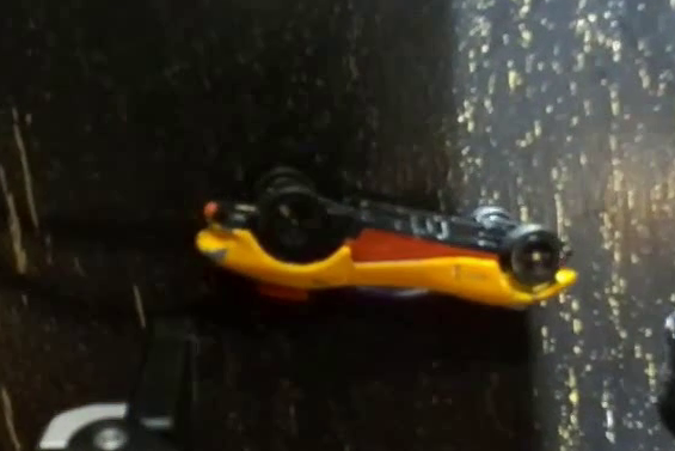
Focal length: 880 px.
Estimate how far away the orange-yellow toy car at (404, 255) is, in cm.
16.5
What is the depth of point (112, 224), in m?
0.18
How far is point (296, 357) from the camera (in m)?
0.19
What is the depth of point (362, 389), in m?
0.19
